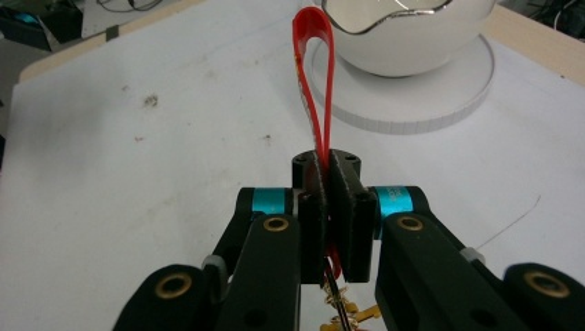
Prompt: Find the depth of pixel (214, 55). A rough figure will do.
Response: About 366 mm.

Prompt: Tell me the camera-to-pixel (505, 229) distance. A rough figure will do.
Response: 193 mm.

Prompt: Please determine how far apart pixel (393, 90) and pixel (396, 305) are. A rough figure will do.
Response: Approximately 220 mm.

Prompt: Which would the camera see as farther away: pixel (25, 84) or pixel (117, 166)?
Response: Looks like pixel (25, 84).

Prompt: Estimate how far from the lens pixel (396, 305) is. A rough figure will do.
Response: I'd estimate 67 mm.

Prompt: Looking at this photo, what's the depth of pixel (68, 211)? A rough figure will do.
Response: Pixel (68, 211) sits about 267 mm away.

